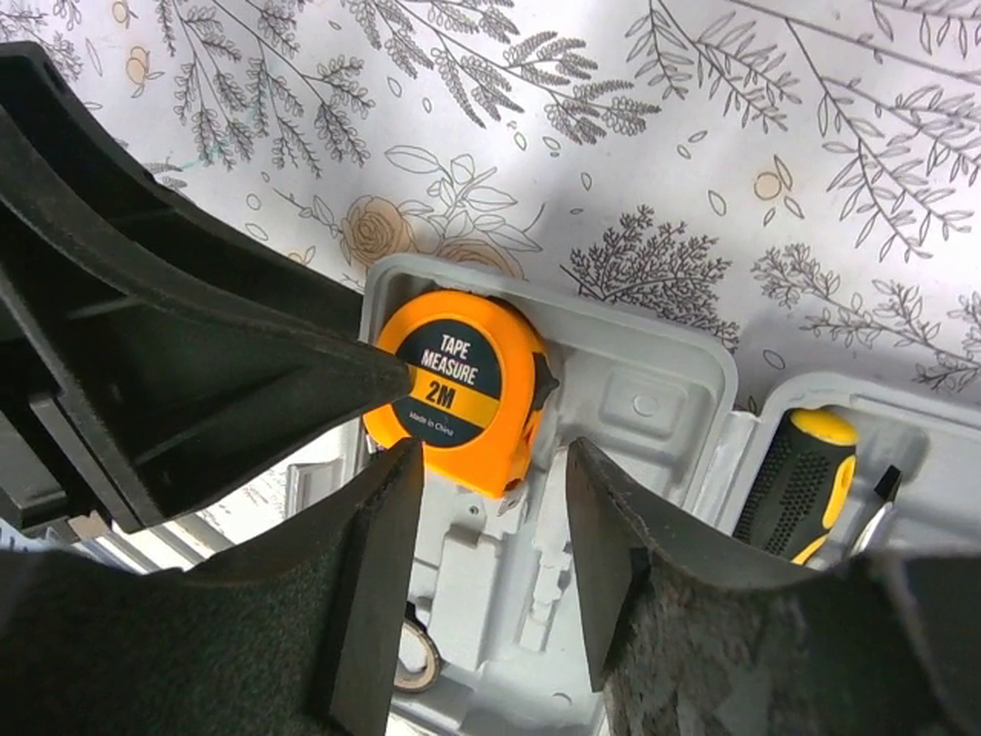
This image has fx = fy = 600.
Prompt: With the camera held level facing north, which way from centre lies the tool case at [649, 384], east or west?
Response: east

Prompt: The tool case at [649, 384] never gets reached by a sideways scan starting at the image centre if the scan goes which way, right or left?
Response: left

